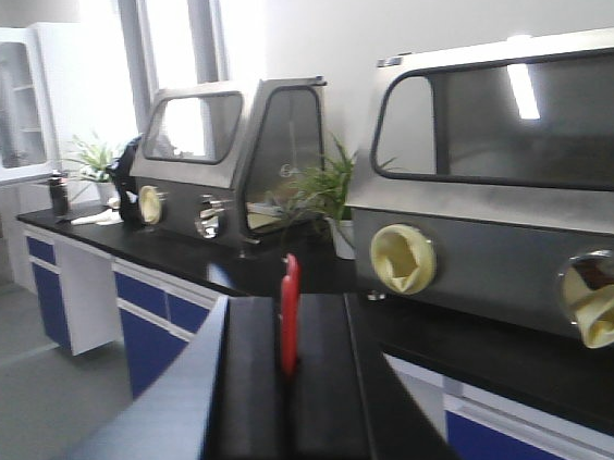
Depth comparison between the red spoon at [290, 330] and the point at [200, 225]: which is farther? The point at [200, 225].
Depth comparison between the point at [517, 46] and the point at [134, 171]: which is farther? The point at [134, 171].
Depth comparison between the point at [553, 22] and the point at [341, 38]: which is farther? The point at [341, 38].
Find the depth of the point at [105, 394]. 7.7 feet.
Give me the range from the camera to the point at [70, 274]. 8.2 feet.
